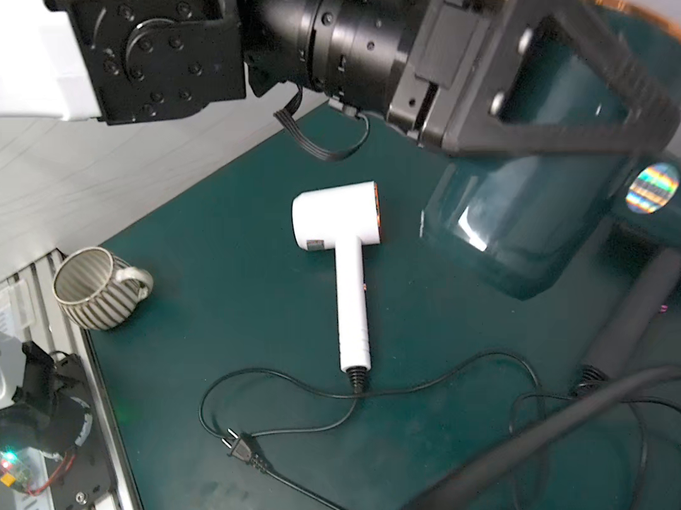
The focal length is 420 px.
Q: Determine whether the mug is narrower than 27 centimeters. (Y/N)
A: Y
